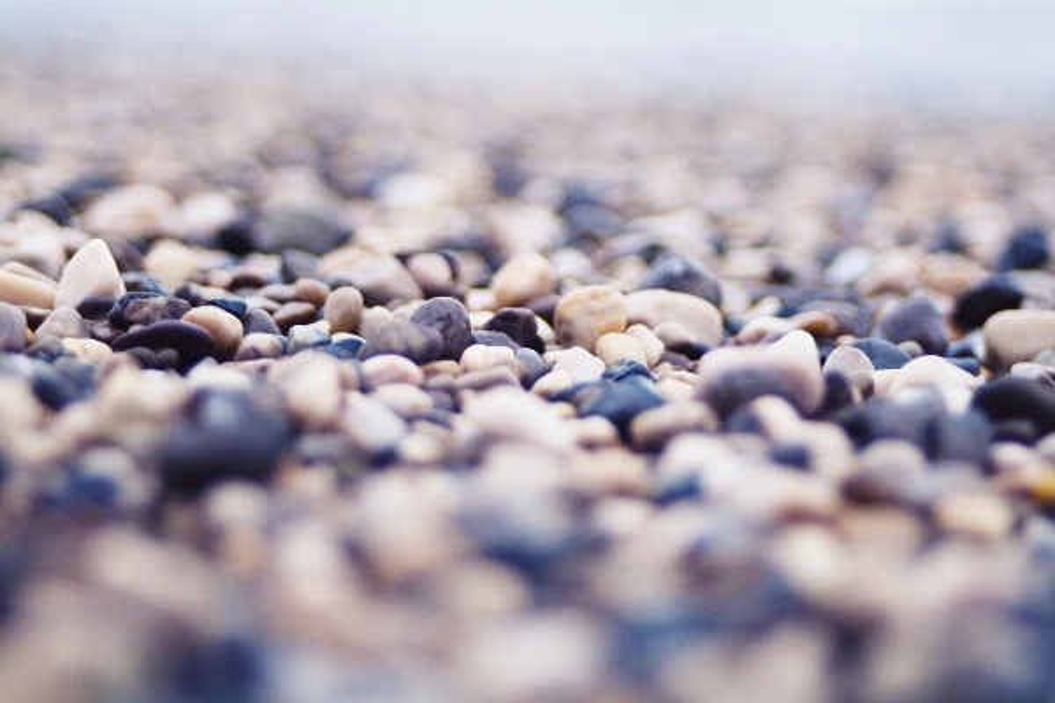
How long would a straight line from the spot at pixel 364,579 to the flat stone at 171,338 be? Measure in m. 0.129m
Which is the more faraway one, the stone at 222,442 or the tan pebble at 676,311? the tan pebble
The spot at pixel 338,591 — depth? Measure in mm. 221mm
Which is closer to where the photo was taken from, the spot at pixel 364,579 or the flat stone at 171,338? the spot at pixel 364,579
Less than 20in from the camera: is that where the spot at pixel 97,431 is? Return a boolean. true
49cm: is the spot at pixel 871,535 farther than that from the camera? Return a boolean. false
